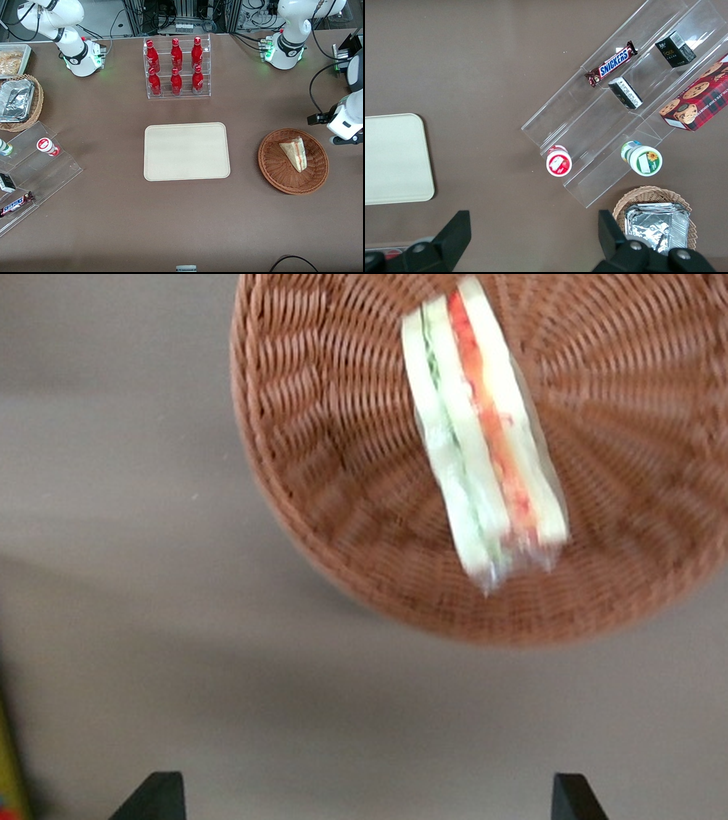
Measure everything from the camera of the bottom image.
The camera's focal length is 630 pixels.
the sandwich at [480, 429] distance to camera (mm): 289
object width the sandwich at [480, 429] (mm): 52
